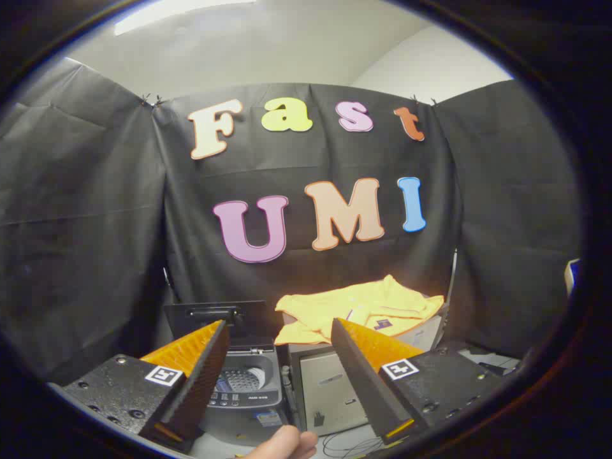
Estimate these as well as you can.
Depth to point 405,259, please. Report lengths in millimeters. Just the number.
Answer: 921
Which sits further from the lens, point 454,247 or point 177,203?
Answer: point 454,247
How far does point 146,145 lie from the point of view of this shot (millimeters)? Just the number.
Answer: 608
